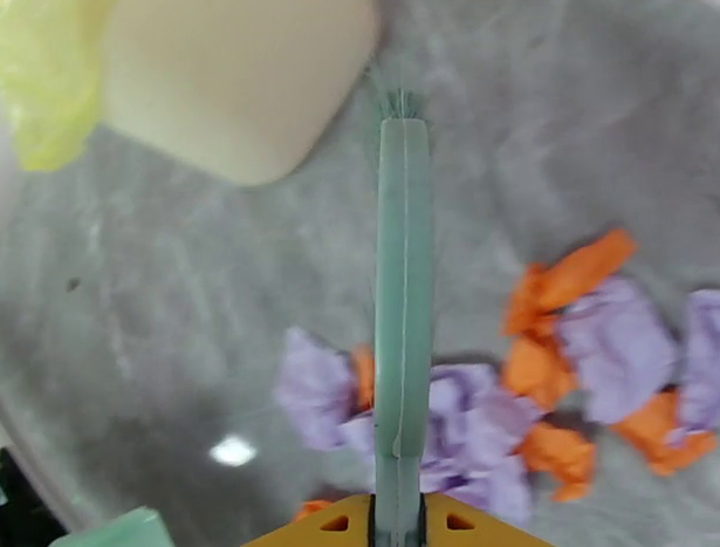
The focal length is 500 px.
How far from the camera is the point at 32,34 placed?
0.12m

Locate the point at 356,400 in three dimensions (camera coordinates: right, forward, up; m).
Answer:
(-0.003, 0.328, -0.085)

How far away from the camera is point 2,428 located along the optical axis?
45.1 centimetres

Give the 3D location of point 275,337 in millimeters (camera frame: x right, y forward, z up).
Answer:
(-61, 351, -46)

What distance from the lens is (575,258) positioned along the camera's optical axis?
0.948 feet

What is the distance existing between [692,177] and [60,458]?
24.34 inches

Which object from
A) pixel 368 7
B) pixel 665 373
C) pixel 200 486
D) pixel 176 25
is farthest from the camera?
pixel 200 486

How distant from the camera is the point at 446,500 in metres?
0.08

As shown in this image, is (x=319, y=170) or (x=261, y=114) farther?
(x=319, y=170)

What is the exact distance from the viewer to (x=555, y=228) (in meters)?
0.30

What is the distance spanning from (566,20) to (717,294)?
0.23 m

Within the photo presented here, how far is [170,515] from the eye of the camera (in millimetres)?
363

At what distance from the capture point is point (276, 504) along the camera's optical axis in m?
0.34

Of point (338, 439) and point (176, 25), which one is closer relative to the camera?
point (176, 25)

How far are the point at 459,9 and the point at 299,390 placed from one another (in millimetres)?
312

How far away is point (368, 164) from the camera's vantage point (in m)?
0.35

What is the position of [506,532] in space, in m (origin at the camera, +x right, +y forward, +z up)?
(0.024, 0.072, -0.044)

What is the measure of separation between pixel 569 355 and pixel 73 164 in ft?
1.63

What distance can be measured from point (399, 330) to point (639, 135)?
0.30 m

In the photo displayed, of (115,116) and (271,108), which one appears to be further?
(271,108)

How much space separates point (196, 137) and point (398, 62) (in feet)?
0.57

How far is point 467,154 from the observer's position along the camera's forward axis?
32.7cm

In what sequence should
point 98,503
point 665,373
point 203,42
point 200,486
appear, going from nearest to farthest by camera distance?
point 203,42
point 665,373
point 200,486
point 98,503
